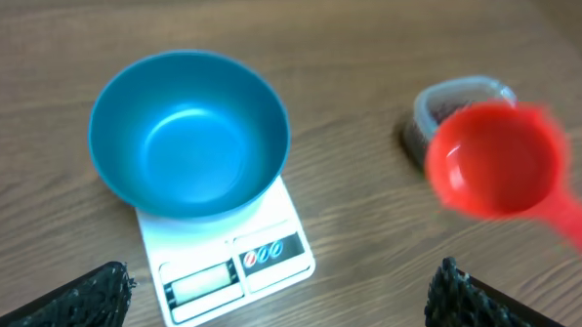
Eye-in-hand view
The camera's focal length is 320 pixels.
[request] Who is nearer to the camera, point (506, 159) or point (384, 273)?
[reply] point (506, 159)
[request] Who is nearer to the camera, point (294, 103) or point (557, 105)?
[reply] point (294, 103)
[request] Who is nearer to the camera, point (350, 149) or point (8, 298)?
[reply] point (8, 298)
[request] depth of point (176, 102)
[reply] about 33.4 centimeters
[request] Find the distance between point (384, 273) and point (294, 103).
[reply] about 24.5 centimeters
